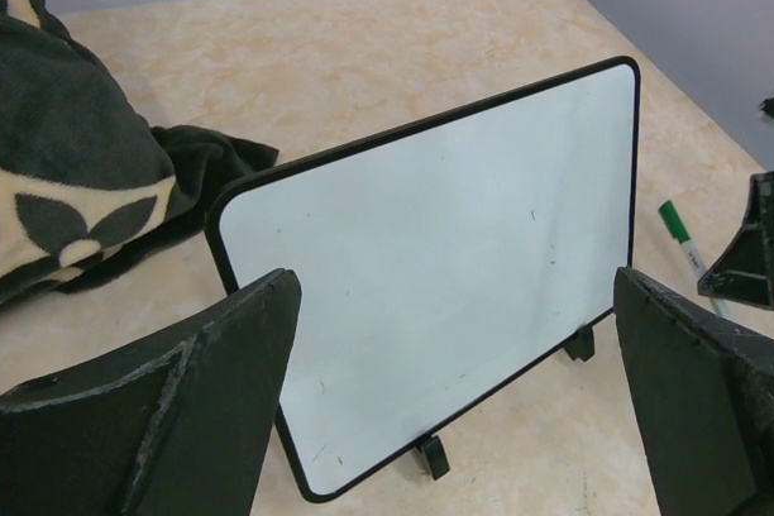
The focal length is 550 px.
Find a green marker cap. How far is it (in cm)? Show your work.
Position in the image: (670, 218)
Opposite edges: (663, 204), (683, 242)
Apparent size = sqrt((683 - 663)^2 + (242 - 204)^2) = 43 px
Real size ≈ 4.4 cm
Distance = focal length * real size / apparent size = 550 * 4.4 / 43 = 56.3 cm
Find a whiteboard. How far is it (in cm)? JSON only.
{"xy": [447, 228], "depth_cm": 31.7}
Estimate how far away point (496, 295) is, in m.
0.361
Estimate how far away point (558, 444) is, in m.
0.409
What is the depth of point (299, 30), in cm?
59.9
